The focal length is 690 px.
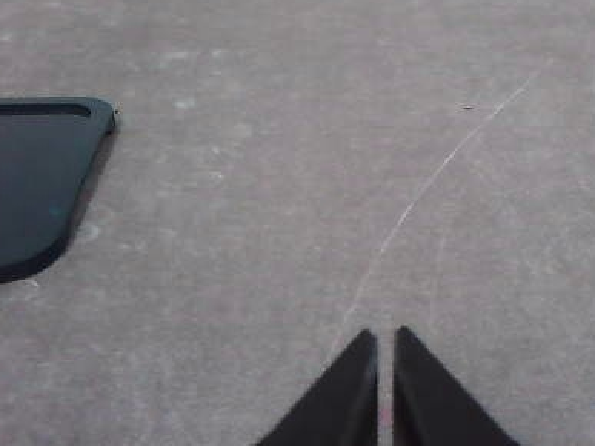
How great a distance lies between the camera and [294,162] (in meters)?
0.400

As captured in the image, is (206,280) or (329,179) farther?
(329,179)

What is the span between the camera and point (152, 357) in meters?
0.283

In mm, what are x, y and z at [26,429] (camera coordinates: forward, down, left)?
(258, 71, 92)

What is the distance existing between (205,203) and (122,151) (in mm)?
73

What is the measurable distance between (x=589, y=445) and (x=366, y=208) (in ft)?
0.537

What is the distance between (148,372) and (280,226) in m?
0.104

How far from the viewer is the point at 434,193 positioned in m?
0.374

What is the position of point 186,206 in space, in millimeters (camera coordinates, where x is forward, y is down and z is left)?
(366, -9, 56)

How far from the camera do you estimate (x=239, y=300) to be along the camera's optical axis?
30.8 cm

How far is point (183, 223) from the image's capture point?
353 millimetres

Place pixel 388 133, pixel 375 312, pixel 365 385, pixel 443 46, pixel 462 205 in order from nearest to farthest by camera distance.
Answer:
pixel 365 385 → pixel 375 312 → pixel 462 205 → pixel 388 133 → pixel 443 46

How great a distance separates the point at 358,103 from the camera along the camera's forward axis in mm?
462

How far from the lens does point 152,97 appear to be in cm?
46.5

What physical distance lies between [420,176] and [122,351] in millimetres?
188

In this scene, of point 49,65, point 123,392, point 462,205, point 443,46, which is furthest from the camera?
point 443,46

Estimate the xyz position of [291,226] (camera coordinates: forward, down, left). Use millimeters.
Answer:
(350, 2, 3)

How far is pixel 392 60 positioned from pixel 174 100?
0.554 feet

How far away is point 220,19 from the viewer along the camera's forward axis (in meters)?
0.585

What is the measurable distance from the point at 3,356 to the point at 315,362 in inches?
4.68

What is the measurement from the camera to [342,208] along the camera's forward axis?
364mm

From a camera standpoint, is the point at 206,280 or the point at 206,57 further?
the point at 206,57
